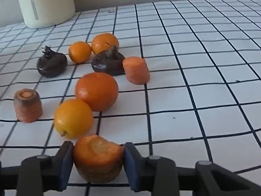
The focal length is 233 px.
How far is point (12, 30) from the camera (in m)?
0.57
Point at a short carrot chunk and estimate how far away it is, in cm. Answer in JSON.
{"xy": [97, 159], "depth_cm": 12.1}
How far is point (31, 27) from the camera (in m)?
0.54
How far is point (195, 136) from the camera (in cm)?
18.5
